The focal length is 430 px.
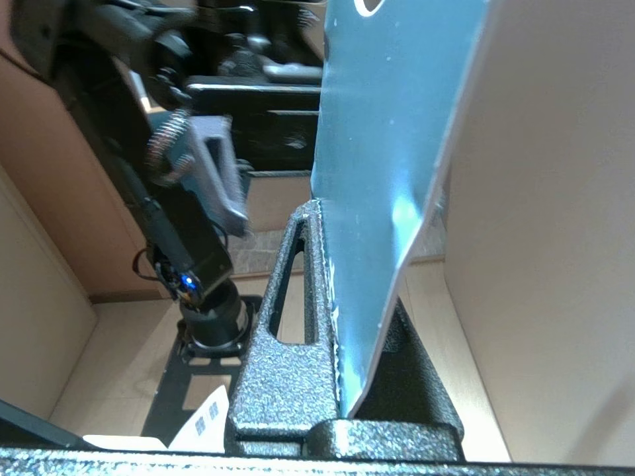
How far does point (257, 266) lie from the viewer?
47.30 inches

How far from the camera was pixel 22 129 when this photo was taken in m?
0.863

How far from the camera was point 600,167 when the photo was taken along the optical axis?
1.661 ft

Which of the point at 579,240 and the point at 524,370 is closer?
the point at 579,240

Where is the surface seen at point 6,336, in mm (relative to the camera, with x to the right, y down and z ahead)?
(-684, 216, 876)

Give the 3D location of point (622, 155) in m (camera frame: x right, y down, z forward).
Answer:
(0.316, -0.086, 0.468)

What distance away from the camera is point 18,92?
0.818 m

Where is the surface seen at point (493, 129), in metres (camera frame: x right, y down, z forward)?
(0.321, -0.200, 0.811)

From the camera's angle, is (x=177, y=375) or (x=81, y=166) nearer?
(x=177, y=375)

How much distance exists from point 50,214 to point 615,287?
3.657 ft

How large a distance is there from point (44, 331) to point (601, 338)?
1.102 meters

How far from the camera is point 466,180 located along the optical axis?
3.304 feet

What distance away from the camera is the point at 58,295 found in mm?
1029

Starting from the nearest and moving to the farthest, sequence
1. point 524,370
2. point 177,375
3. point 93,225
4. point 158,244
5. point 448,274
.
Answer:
point 158,244
point 177,375
point 524,370
point 93,225
point 448,274

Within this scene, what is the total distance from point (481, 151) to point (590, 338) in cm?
43.1

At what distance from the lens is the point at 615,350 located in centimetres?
53.0

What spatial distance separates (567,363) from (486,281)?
313 mm

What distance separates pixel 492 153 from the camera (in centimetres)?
82.8

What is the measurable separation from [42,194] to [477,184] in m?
0.997

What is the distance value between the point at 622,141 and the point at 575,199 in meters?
0.118

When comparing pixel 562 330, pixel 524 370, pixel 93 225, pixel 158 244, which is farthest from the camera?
pixel 93 225

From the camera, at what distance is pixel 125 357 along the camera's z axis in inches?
41.25

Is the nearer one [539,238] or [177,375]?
[177,375]
